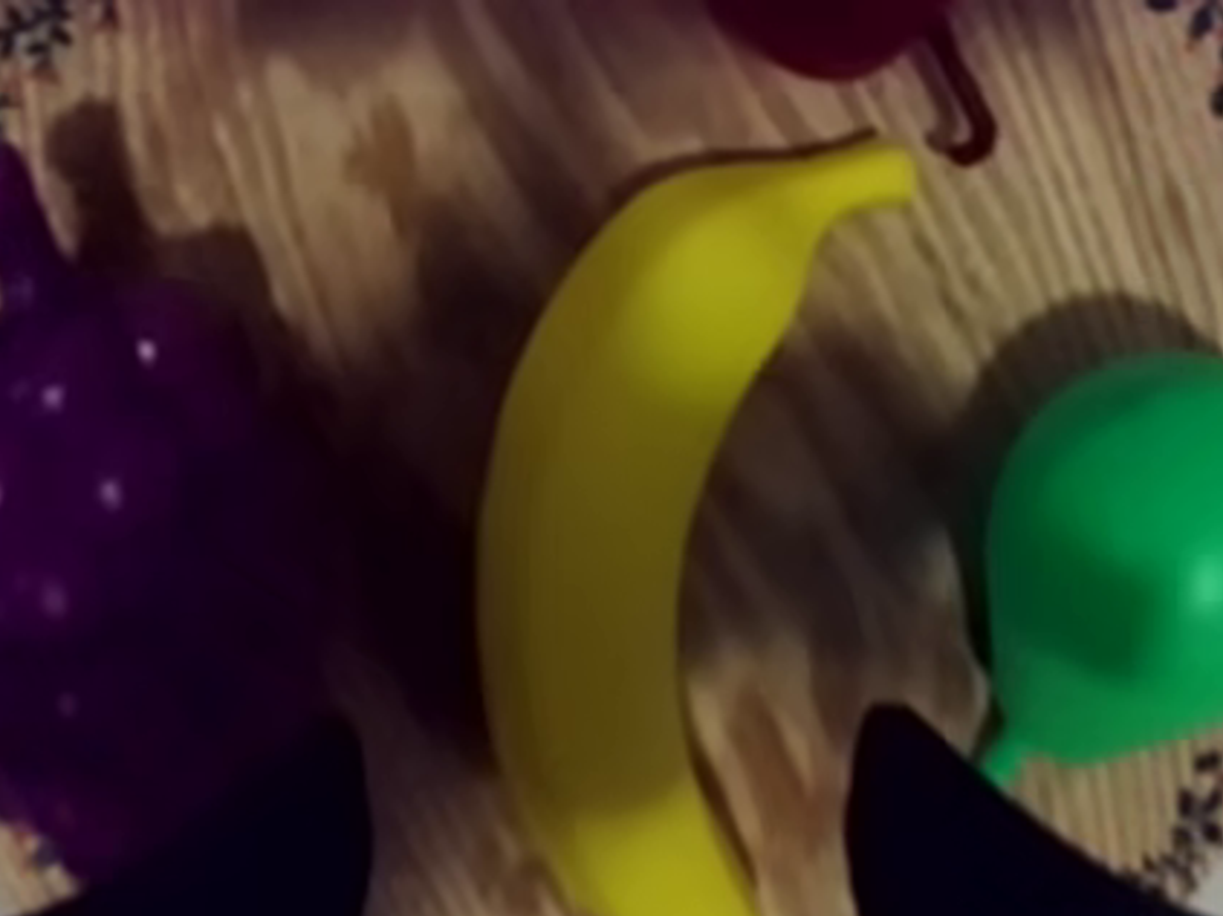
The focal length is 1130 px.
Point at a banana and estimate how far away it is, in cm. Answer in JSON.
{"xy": [666, 322], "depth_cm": 15.6}
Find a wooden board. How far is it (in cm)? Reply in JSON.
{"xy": [368, 157], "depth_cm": 16.9}
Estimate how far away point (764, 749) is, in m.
0.207
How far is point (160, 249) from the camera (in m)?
0.166
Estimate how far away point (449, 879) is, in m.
0.204
